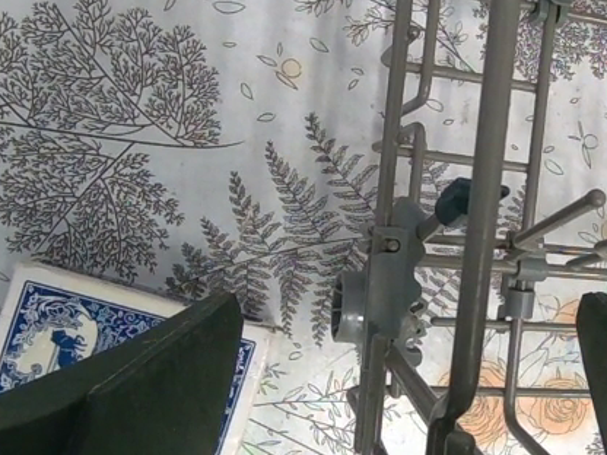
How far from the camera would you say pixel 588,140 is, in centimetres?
Close to 25.7 cm.
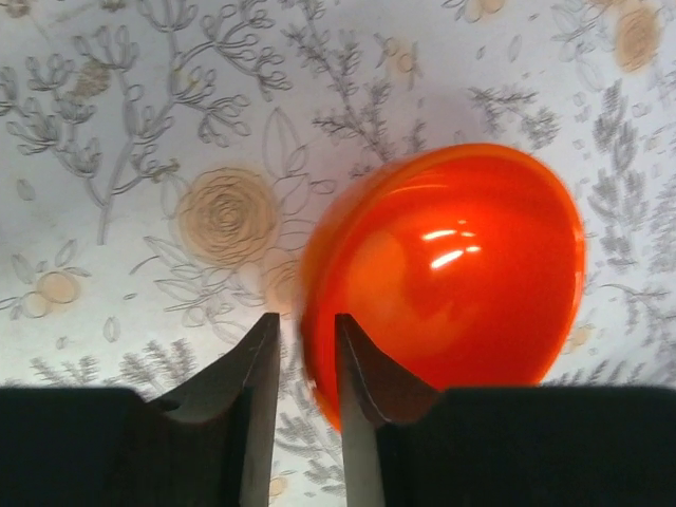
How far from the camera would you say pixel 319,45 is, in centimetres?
Close to 16.7 cm.
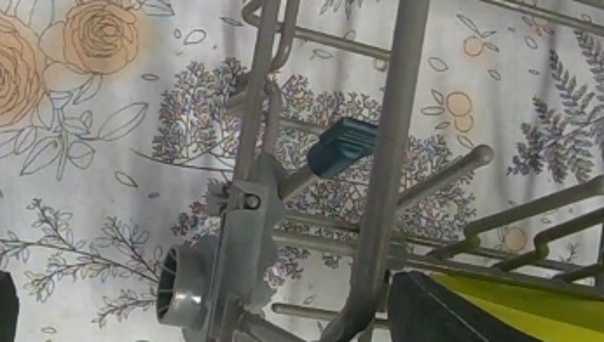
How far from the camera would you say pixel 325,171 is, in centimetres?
Close to 16.9 cm.
